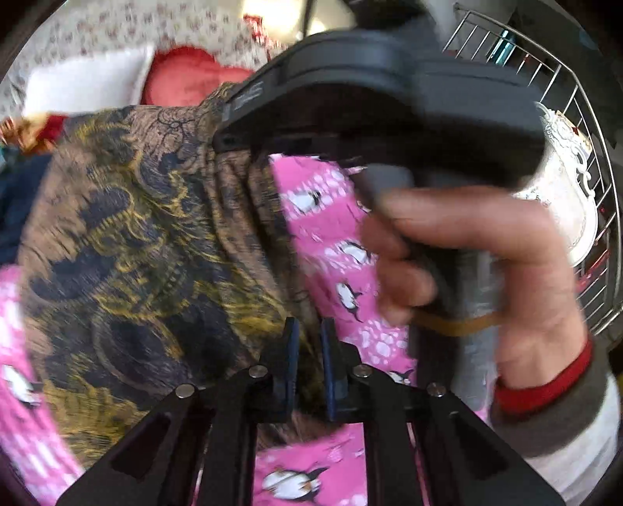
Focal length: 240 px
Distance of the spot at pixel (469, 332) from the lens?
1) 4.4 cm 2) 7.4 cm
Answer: 2
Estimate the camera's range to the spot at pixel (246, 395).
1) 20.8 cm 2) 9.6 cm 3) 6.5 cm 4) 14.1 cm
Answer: 3
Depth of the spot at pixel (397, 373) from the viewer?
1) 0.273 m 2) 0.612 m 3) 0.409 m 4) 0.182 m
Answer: 1
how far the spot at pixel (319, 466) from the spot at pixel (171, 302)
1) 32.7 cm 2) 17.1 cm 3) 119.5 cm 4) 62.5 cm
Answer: 2
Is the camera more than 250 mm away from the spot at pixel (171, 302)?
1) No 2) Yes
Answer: 1
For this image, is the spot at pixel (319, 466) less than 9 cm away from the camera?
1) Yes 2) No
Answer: 2
